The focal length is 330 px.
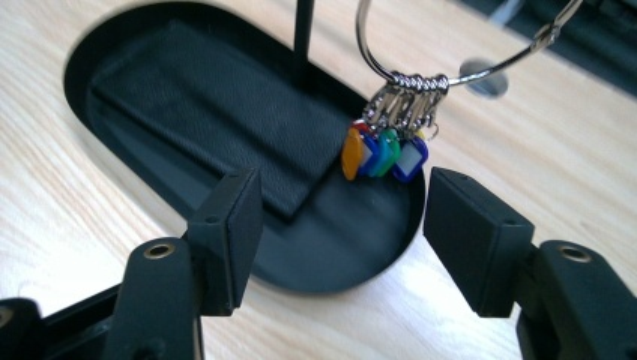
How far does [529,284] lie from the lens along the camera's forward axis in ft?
0.23

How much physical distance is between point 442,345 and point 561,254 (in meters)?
0.17

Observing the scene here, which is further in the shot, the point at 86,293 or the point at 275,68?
the point at 275,68

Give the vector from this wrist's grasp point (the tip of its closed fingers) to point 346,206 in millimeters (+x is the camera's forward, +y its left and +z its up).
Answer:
(130, -12, -13)

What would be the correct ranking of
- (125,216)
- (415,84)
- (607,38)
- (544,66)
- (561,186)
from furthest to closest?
1. (607,38)
2. (544,66)
3. (561,186)
4. (125,216)
5. (415,84)

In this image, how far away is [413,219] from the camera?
0.776ft

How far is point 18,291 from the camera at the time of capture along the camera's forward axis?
0.652 feet

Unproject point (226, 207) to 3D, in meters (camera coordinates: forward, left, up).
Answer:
(0.078, 0.022, -0.007)

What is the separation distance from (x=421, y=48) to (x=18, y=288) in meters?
0.37

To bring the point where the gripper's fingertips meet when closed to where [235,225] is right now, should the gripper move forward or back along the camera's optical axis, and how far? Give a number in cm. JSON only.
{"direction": "back", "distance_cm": 3.6}

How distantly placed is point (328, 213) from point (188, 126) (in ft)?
0.40

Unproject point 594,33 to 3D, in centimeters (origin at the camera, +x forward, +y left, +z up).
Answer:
(135.7, -115.5, 61.2)

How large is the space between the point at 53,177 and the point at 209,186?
4.33 inches

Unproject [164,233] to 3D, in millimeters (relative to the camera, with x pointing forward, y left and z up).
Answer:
(223, 105, -37)

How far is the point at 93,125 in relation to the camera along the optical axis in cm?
25.1

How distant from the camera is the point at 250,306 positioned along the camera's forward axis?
0.21 meters

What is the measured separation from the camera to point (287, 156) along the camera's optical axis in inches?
9.44

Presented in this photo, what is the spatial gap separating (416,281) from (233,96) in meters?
0.19

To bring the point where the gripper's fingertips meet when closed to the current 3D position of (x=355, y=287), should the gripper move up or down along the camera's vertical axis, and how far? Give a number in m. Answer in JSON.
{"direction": "down", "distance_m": 0.066}

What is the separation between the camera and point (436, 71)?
0.32m

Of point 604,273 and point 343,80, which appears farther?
point 343,80

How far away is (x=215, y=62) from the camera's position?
0.27 m

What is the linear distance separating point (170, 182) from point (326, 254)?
125 millimetres

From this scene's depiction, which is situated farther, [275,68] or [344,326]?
[275,68]

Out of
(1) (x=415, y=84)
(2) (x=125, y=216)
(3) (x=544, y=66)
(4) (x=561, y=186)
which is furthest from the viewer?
(3) (x=544, y=66)

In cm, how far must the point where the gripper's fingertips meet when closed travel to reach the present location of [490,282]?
5.1

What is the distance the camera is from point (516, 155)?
0.928 ft
